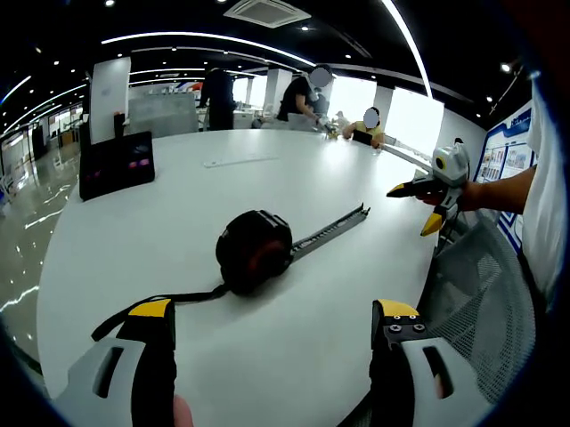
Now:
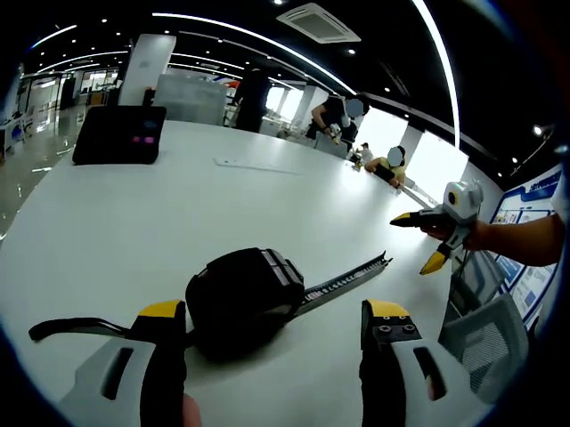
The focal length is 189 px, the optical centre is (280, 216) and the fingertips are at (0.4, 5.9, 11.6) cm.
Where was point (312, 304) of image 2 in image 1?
[305, 250]
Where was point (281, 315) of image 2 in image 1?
[279, 250]
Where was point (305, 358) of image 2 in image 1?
[307, 292]
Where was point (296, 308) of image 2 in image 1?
[289, 248]
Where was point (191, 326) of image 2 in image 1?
[221, 280]
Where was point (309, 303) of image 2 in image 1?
[302, 250]
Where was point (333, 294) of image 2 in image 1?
[321, 241]
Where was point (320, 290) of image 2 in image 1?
[310, 239]
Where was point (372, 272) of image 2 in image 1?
[353, 221]
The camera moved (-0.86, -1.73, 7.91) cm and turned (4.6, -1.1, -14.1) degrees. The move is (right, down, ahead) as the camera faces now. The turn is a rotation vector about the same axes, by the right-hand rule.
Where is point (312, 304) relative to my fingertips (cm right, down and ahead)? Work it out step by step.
Same point in image 1: (305, 250)
Lens distortion: too large to triangulate
Depth by eye ≈ 19.6 cm
Right of the camera ≈ 3.6 cm
Down from the camera ≈ 9.9 cm
From the fingertips = (right, down, depth) - fingertips = (3.6, 9.9, 19.6) - (0.4, 5.9, 11.6) = (3.2, 4.0, 8.0) cm
Is that point where the fingertips would close? no
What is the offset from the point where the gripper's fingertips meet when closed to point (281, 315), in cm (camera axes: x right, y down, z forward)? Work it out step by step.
Same point in image 1: (279, 250)
Lens distortion: too large to triangulate
Depth by eye ≈ 12.3 cm
Right of the camera ≈ 0.1 cm
Down from the camera ≈ 7.1 cm
From the fingertips = (right, down, depth) - fingertips = (0.1, 7.1, 12.3) - (0.4, 5.9, 11.6) = (-0.3, 1.2, 0.7) cm
Is that point where the fingertips would close? maybe
